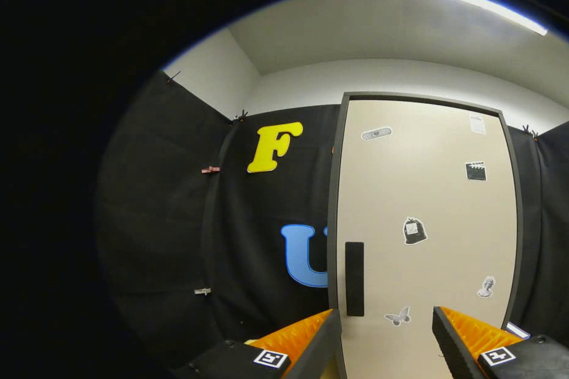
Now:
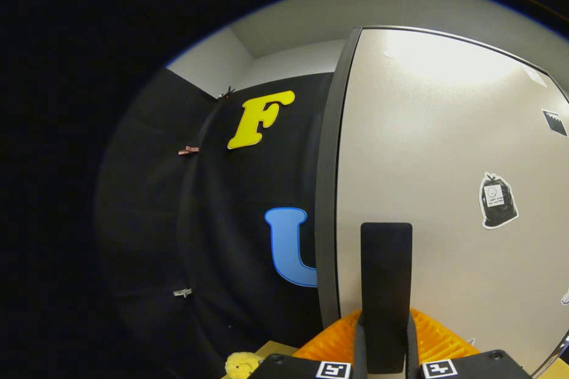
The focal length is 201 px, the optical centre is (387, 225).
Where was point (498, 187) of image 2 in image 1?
[414, 224]
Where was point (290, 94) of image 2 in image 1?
[299, 126]
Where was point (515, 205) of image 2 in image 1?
[425, 233]
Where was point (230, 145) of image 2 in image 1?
[249, 169]
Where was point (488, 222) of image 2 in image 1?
[407, 242]
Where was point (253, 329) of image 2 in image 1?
[264, 324]
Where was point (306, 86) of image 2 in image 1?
[312, 117]
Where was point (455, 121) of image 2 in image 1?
[395, 189]
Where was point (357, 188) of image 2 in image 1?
[344, 227]
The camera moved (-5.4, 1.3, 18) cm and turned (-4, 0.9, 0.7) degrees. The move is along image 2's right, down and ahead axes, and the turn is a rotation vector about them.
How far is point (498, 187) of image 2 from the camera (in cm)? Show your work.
In image 1: (414, 224)
Lens distortion: too large to triangulate
Depth ≈ 15.5 cm
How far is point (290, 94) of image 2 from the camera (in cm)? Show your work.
In image 1: (299, 126)
Lens distortion: too large to triangulate
Depth ≈ 60.8 cm
